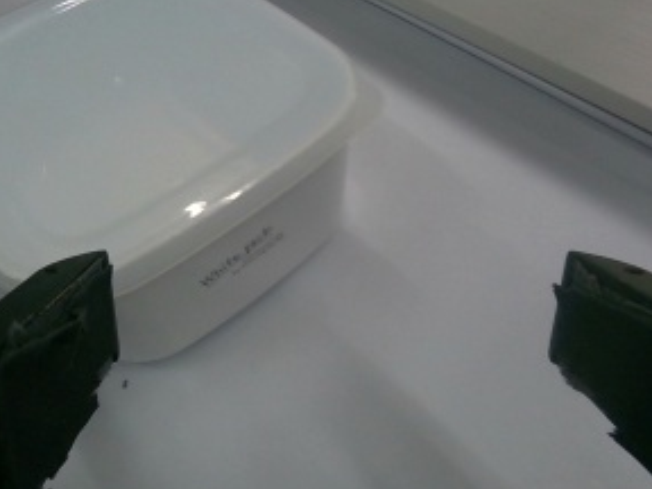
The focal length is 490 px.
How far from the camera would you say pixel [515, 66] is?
Approximately 23.0 cm.
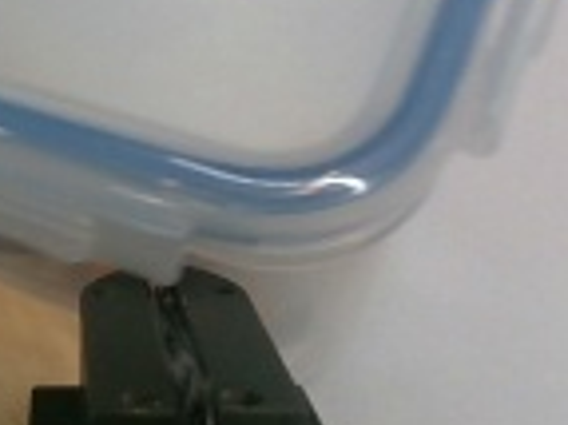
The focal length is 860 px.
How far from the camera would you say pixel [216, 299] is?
Approximately 10.8 cm.
